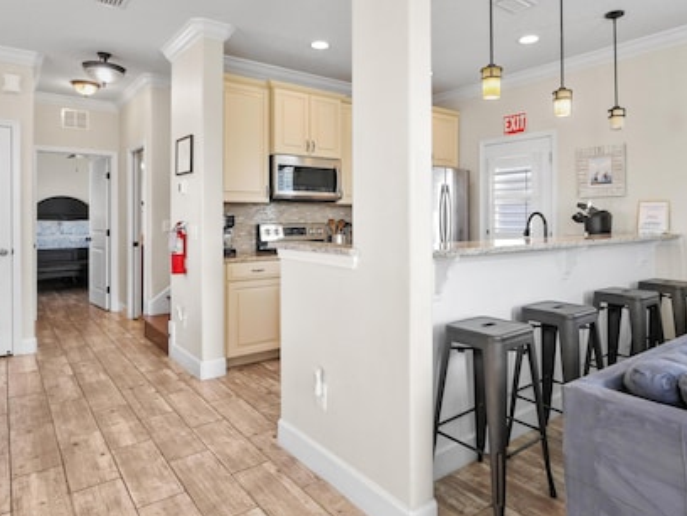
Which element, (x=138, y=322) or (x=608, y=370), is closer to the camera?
(x=608, y=370)

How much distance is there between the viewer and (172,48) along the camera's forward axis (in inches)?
155

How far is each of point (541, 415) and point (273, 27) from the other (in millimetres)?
3216

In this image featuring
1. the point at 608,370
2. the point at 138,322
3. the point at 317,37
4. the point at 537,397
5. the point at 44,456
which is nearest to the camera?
the point at 608,370

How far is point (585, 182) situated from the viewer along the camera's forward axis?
417cm

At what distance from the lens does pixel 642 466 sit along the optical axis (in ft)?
3.84

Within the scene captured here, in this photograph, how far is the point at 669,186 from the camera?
11.9ft

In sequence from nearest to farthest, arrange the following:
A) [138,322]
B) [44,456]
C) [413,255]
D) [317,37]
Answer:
[413,255]
[44,456]
[317,37]
[138,322]

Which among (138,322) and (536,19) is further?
(138,322)

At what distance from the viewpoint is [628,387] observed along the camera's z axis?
130cm

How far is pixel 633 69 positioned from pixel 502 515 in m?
3.68

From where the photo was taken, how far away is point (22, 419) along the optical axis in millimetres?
3062

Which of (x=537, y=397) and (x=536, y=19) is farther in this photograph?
(x=536, y=19)

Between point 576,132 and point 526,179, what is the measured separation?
0.68 metres

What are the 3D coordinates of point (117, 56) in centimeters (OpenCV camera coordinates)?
(-208, -187, 429)

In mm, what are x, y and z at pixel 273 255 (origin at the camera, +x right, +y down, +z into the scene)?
(-619, -44, 4302)

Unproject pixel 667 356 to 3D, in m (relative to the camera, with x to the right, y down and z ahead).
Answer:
(0.94, 0.28, 1.37)

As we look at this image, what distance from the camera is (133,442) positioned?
108 inches

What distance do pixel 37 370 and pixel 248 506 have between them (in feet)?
9.03

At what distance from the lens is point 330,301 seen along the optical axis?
2231mm

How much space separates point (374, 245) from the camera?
1.93 m

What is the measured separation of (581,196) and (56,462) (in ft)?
14.1

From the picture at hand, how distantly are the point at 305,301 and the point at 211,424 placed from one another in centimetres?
109
